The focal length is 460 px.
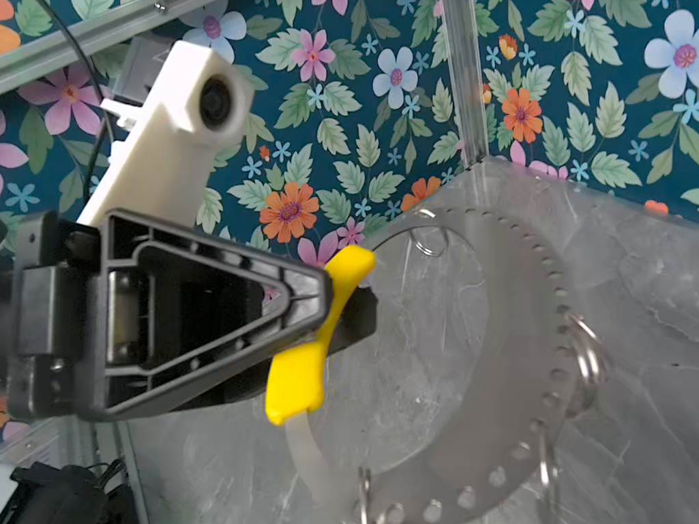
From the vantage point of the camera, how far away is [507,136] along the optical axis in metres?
0.830

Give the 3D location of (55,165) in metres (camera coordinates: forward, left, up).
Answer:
(0.593, 0.364, 0.110)

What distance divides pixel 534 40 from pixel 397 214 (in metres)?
0.346

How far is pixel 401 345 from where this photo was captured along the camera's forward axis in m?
0.571

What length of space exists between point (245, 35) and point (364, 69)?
195mm

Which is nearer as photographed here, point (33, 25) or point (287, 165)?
point (33, 25)

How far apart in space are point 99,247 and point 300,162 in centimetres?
61.3

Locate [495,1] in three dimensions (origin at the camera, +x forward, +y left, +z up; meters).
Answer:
(0.721, -0.224, 0.371)

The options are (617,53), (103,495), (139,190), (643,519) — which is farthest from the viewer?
(617,53)

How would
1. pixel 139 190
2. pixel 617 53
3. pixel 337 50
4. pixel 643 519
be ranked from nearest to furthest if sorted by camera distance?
pixel 139 190 → pixel 643 519 → pixel 617 53 → pixel 337 50

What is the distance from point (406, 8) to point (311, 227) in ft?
1.180

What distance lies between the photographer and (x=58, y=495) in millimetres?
376

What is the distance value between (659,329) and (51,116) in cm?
72.9

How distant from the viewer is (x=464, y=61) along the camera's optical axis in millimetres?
813

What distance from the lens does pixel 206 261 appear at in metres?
0.147

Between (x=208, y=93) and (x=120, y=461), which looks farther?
(x=120, y=461)

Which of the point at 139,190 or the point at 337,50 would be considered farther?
the point at 337,50

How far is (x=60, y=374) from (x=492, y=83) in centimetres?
80.9

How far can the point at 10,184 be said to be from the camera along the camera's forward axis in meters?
0.577

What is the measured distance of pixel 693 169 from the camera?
0.572 m

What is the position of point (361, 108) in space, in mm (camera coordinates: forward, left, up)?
(778, -24, 235)

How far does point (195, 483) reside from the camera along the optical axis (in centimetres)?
51.0

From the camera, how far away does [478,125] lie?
0.872 metres
